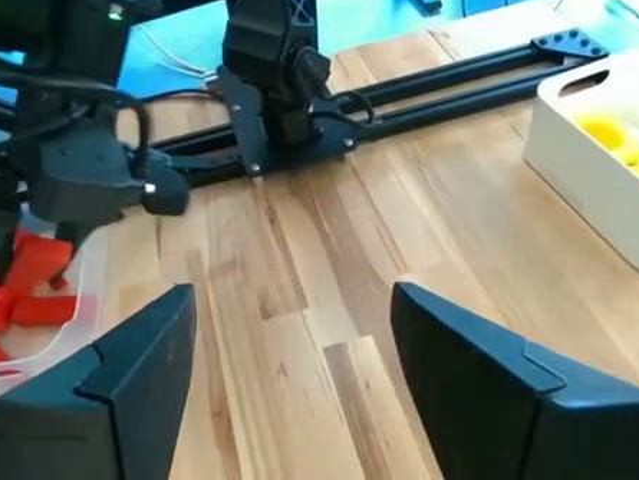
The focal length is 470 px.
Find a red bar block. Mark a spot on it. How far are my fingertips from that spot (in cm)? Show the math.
Where the fingertips would meet: pixel (300, 301), depth ≈ 10.9 cm
Red bar block: pixel (42, 256), depth ≈ 33.1 cm
Ahead = object depth − fingertip depth = 33.1 − 10.9 = 22.2 cm
Right of the fingertips ≈ -16.3 cm
Down from the fingertips ≈ 0.6 cm
Distance = √(ahead² + right² + down²) = √(22.2² + (-16.3)² + 0.6²) = 27.5 cm
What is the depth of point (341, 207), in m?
0.490
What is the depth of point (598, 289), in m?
0.396
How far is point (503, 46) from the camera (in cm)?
60.1
